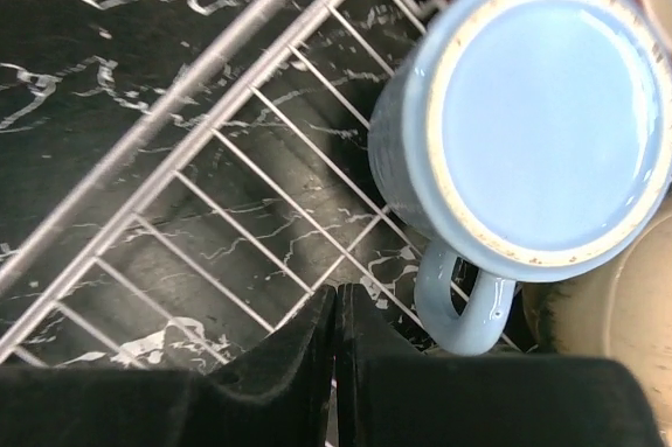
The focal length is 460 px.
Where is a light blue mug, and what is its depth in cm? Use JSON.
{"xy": [524, 135], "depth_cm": 14.5}
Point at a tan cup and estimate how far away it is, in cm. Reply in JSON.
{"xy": [655, 311], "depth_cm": 16.5}
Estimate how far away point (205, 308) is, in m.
0.260
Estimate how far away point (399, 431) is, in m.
0.035
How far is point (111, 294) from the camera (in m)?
0.250
